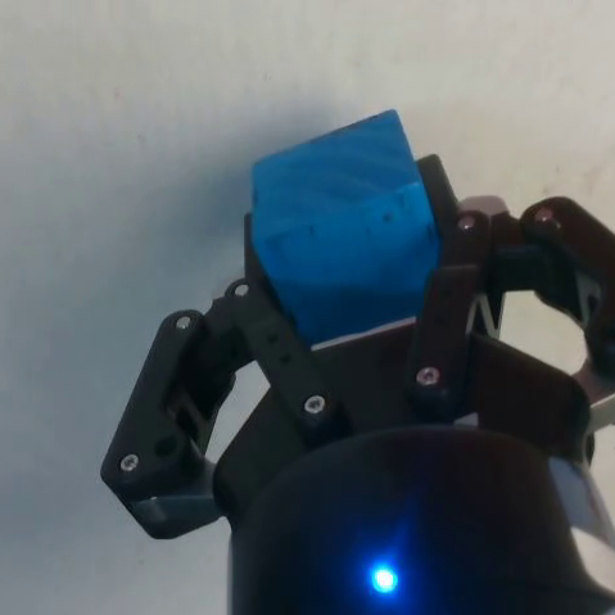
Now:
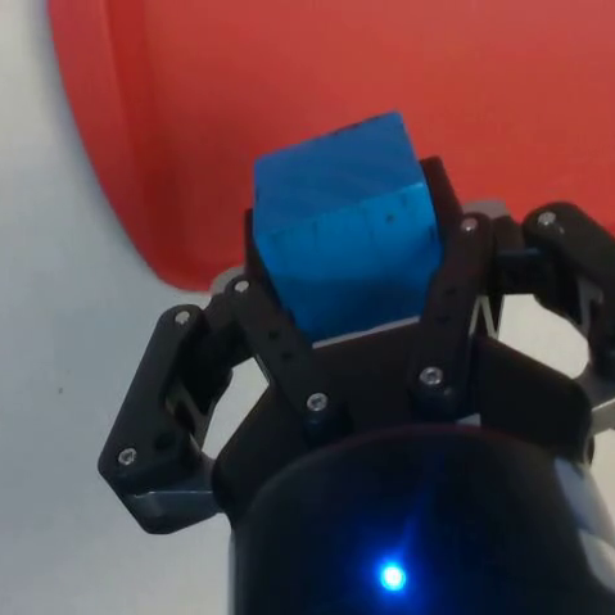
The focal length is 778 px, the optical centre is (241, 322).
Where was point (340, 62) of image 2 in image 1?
out of view
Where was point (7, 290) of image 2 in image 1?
out of view
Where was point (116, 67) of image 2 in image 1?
out of view
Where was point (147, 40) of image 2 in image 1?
out of view
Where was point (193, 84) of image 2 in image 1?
out of view
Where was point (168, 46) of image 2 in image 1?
out of view
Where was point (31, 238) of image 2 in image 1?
out of view
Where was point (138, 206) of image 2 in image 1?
out of view
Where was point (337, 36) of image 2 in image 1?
out of view
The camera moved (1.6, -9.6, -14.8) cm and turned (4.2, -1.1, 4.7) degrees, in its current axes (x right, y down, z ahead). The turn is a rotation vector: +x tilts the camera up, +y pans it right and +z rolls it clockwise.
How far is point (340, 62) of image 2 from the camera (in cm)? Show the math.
Same point in image 1: out of view, so can't triangulate
Estimated depth ≈ 34.8 cm
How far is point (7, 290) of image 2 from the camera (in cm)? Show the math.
Same point in image 1: out of view, so can't triangulate
Estimated depth ≈ 40.4 cm
